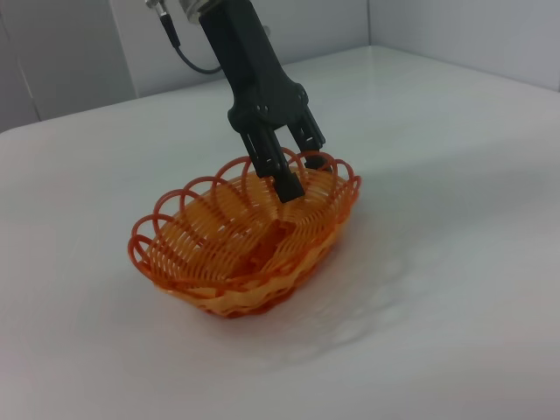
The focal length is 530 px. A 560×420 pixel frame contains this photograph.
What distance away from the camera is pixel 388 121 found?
568 mm

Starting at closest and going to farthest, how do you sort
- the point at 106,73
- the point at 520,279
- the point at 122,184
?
the point at 520,279 → the point at 122,184 → the point at 106,73

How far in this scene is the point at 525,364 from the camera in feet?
0.831

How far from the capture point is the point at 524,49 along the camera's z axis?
601mm

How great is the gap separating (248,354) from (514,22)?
1.684ft

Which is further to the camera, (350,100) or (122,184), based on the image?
(350,100)

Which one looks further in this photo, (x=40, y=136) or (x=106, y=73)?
(x=106, y=73)

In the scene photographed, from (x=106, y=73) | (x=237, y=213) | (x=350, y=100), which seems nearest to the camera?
(x=237, y=213)

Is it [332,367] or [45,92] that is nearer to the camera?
[332,367]

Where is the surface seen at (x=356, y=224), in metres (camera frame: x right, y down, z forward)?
(0.052, 0.010, 0.387)

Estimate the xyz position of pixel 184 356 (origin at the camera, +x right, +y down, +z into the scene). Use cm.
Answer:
(-5.5, 7.9, 28.9)

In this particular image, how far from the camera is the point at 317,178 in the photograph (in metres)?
0.404

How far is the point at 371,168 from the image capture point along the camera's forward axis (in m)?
0.470

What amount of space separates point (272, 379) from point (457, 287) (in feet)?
0.399

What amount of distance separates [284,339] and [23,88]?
1003mm

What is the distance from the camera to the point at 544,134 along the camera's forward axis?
48.2 cm

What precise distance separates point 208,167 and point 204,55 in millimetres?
354

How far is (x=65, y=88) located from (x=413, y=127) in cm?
80.8

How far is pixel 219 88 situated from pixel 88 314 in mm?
515

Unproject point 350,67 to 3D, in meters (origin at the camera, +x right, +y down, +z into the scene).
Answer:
(0.095, -0.212, 0.785)

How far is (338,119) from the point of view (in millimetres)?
596

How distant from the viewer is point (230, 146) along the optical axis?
56.7 centimetres

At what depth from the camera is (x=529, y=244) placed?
0.338 metres
